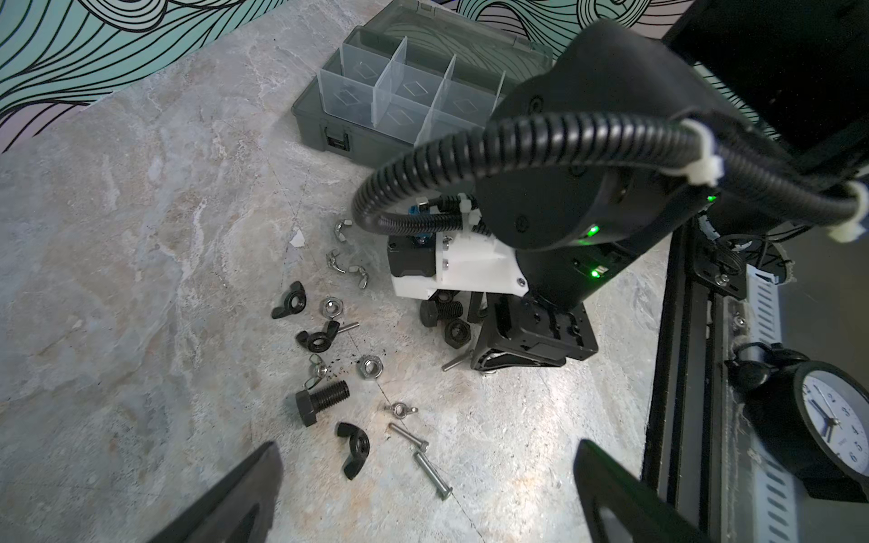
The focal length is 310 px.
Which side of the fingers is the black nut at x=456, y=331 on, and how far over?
2.8 cm right
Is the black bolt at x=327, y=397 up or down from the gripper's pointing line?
down
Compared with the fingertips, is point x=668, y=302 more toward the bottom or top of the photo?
top
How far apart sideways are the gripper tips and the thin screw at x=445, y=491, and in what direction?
1.3 cm right
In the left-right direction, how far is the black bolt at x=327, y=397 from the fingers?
8.4 cm left
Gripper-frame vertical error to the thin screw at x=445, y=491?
16.7 cm down
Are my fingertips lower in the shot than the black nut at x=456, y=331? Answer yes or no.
yes
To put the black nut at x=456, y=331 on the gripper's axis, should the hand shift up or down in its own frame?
down
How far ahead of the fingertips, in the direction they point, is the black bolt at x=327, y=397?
12.1 cm
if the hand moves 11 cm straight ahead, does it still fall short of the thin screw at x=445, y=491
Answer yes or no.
no
